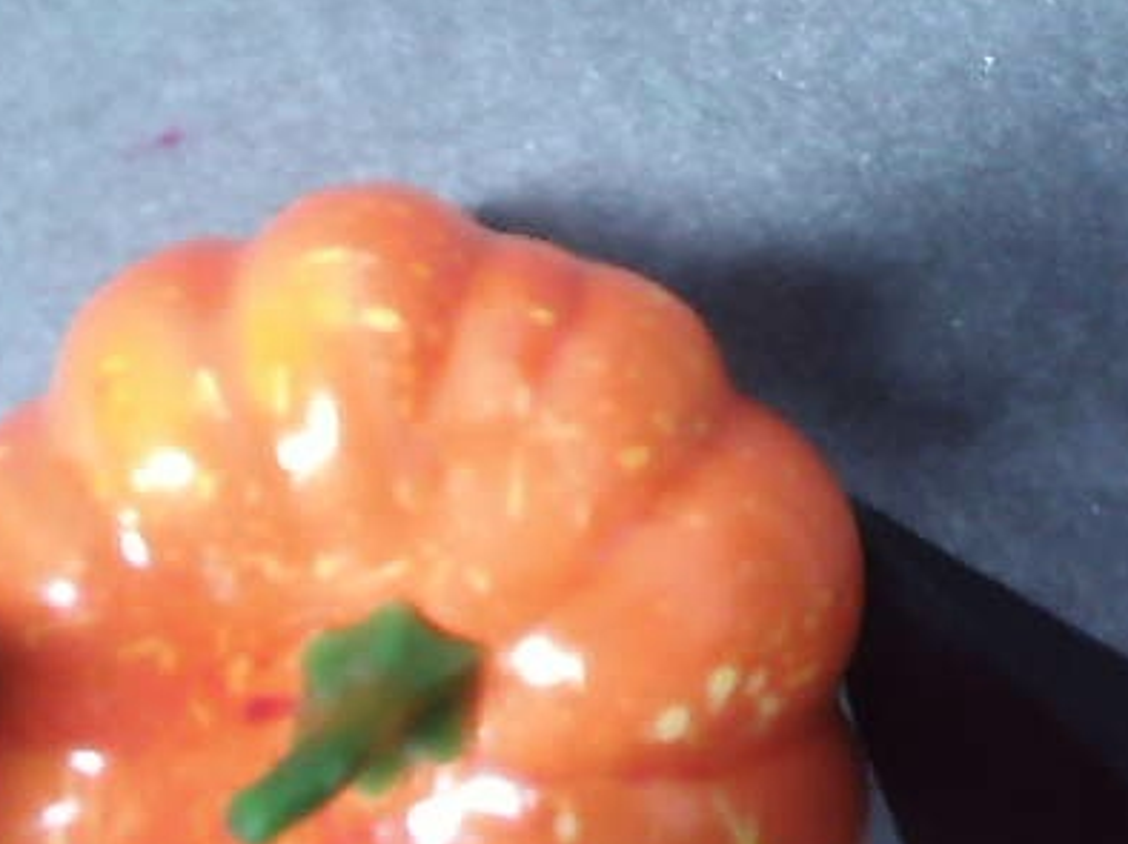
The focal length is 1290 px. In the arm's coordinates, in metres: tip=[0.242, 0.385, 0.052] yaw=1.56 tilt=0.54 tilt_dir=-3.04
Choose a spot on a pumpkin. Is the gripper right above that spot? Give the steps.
Pumpkin: pixel (399, 384)
Spot straight below the gripper: (402, 546)
Offset right in the image ≈ 0.001 m
Offset up in the image ≈ 0.014 m
Image right, in the arm's axes = (cos(yaw), sin(yaw)) = (cos(1.56), sin(1.56)) = (0.011, 1.000)
Image up, in the arm's axes = (-sin(yaw), cos(yaw)) = (-1.000, 0.011)
Move = offset right × image right + offset up × image up = 0.001 × (0.011, 1.000) + 0.014 × (-1.000, 0.011) = (-0.014, 0.001) m
Target = tip + move = (0.242, 0.385) + (-0.014, 0.001) = (0.228, 0.386) m
Distance to move = √((-0.014)² + 0.001²) = 0.014 m
Lined up (within 0.02 m)? 0.014 < 0.02, so yes
